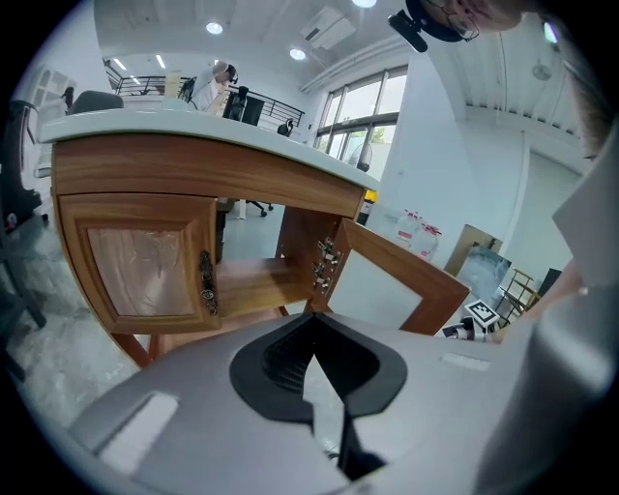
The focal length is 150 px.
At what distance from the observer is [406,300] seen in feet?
0.675

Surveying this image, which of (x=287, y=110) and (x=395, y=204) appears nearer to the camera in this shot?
(x=395, y=204)

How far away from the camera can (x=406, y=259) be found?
208 millimetres

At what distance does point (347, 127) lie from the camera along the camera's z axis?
11.423 feet

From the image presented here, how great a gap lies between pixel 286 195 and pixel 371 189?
183mm

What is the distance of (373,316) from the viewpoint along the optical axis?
255 mm

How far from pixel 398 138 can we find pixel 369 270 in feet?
10.411

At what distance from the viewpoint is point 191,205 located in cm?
15.3

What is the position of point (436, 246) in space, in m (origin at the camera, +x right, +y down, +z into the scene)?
(1.619, 0.056, 1.511)

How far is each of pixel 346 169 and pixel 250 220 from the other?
1.194 meters

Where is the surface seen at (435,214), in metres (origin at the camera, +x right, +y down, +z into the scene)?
(1.911, -0.420, 1.784)

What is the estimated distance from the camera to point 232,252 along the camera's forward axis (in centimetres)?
77.4

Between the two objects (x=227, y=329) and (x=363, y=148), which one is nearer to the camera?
(x=227, y=329)

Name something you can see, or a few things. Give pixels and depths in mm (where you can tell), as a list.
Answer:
- cabinet (192, 170): 136 mm
- shut door (145, 256)

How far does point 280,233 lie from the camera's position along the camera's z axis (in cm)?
64.4

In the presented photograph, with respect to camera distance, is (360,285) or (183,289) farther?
(360,285)

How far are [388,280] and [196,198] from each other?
320mm

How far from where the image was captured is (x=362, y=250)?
0.279m
